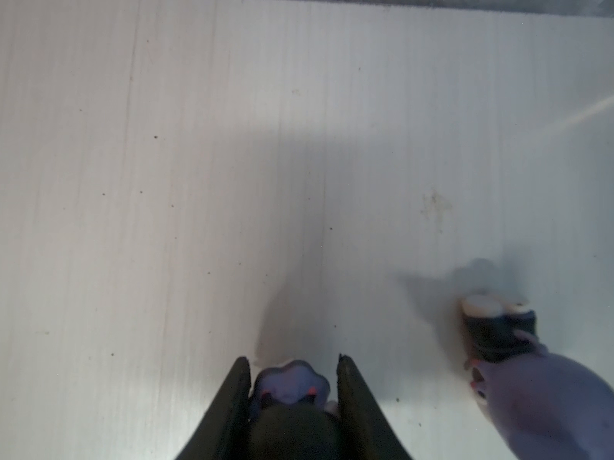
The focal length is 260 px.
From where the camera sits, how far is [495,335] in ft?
0.323

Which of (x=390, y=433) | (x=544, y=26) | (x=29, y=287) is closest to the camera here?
(x=390, y=433)

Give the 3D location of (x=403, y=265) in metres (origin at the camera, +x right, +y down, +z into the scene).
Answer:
(0.041, 0.014, 0.114)

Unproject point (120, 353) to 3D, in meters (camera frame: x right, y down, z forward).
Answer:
(-0.076, 0.047, 0.103)

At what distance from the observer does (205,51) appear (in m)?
0.113

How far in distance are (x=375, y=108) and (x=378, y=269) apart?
0.221ft

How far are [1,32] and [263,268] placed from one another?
0.156 m

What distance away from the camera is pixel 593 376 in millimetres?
84

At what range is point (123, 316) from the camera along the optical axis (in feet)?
0.340

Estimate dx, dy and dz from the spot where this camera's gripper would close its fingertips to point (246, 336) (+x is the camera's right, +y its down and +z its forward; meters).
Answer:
(-0.019, -0.006, 0.011)

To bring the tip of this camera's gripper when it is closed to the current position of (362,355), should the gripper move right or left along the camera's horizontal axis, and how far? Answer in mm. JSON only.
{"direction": "right", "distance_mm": 29}

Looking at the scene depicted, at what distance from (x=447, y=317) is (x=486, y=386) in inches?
0.97

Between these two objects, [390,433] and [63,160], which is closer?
[390,433]

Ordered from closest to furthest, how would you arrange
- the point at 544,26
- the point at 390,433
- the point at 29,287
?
the point at 390,433
the point at 29,287
the point at 544,26

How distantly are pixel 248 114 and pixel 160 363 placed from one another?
4.15 inches

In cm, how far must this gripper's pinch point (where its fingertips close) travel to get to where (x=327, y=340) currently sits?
2.0

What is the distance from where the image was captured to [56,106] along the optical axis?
10.7 centimetres

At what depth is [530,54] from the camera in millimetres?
124

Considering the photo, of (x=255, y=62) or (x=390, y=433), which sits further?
(x=255, y=62)

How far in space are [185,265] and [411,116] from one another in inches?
4.61

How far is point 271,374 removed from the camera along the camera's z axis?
0.087m

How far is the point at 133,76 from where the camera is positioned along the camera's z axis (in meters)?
0.110

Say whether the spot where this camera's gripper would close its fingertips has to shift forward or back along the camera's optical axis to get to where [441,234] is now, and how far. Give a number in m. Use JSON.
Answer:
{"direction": "forward", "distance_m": 0.020}

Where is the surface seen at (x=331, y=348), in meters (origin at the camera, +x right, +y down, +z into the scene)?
(0.010, 0.046, 0.109)

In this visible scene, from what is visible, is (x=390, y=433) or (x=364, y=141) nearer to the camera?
(x=390, y=433)

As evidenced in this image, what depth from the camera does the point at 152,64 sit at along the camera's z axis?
111 mm

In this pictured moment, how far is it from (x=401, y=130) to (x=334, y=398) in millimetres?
111
